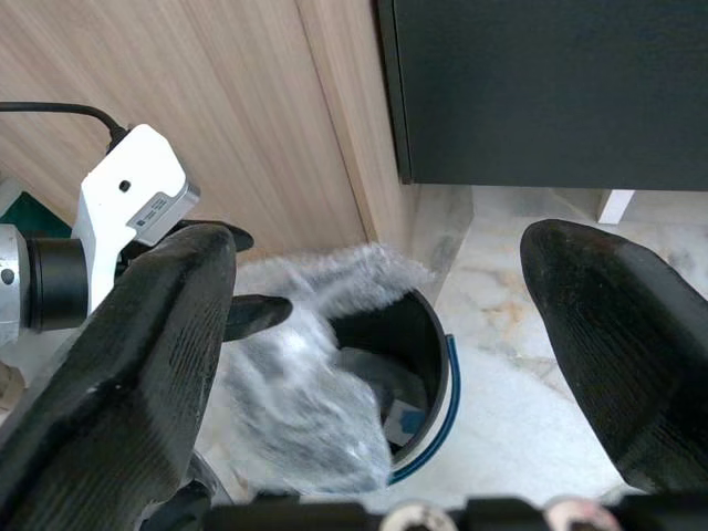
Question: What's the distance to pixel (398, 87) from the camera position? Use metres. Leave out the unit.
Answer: 0.57

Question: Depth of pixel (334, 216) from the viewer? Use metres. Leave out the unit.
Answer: 0.58

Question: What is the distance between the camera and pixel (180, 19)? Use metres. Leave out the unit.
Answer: 0.37

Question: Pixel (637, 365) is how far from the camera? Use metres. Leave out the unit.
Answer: 0.06

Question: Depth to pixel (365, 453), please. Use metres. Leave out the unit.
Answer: 0.41

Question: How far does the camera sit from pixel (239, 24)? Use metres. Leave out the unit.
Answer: 0.36

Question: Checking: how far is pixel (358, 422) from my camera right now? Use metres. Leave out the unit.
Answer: 0.41

